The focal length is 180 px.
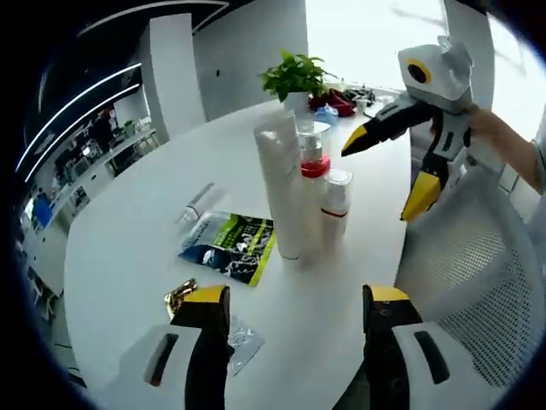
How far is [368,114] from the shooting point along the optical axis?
84.6 cm

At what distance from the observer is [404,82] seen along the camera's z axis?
0.442 feet

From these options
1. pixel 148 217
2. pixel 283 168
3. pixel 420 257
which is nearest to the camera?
pixel 283 168

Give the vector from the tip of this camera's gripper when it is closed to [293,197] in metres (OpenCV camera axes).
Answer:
(0.004, -0.061, 0.030)

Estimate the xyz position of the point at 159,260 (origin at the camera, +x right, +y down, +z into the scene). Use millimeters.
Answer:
(-234, 89, 251)

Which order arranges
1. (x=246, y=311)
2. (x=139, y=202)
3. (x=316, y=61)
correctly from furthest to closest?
(x=316, y=61) → (x=139, y=202) → (x=246, y=311)

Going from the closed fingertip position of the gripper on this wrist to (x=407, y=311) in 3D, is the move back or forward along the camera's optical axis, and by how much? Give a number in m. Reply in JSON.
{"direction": "back", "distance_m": 0.057}

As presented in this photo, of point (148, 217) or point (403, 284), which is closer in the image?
point (403, 284)

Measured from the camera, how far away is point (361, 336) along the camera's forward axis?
6.26 inches

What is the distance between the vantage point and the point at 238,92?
2.391 meters

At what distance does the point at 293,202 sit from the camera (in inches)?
6.19

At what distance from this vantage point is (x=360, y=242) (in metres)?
0.259

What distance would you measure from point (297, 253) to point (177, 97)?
285.6cm

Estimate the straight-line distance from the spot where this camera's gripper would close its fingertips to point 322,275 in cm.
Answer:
11.6

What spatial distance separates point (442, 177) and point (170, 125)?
2.878 metres

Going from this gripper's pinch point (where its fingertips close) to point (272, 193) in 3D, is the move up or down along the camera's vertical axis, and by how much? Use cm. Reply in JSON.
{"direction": "up", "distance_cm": 6.4}

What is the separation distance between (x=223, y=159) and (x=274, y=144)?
0.456 meters

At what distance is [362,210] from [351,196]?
0.043 metres

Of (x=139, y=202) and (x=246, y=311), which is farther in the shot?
(x=139, y=202)

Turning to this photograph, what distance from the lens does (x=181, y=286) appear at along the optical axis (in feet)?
0.714

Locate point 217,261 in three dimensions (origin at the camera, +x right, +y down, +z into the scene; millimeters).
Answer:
(-111, 76, 247)

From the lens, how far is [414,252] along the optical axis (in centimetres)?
23.0

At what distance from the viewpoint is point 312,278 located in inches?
8.81

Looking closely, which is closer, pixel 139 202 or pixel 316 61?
pixel 139 202

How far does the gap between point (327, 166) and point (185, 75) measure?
2.931m

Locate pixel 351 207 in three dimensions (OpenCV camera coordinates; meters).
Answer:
(0.110, -0.005, 0.315)

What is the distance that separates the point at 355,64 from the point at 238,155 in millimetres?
2148
